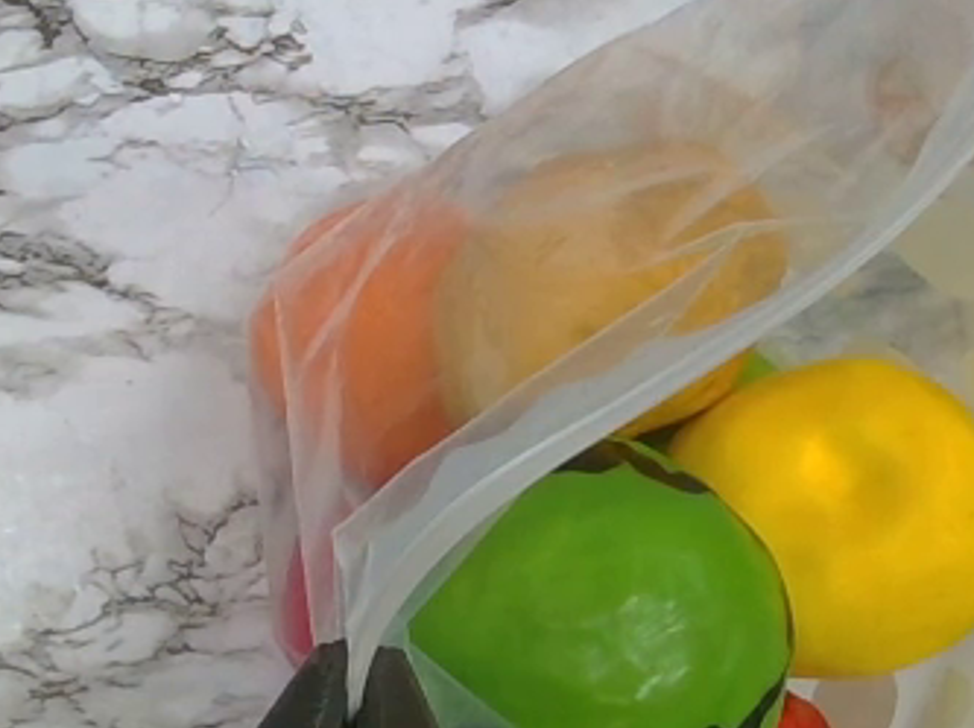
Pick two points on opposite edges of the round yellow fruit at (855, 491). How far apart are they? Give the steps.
Actual size: about 6.5 cm
Opposite edges: (788, 371), (942, 646)
Size in pixels = sqrt((942 - 788)^2 + (646 - 371)^2) = 315 px
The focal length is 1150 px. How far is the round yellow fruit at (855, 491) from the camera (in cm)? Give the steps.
Depth = focal length * actual size / size in pixels = 1150 * 6.5 / 315 = 23.7 cm
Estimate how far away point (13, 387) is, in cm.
31.3
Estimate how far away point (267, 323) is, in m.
0.322
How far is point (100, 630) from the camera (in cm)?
31.2
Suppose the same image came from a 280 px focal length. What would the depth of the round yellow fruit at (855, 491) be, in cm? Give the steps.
Depth = focal length * actual size / size in pixels = 280 * 6.5 / 315 = 5.8 cm
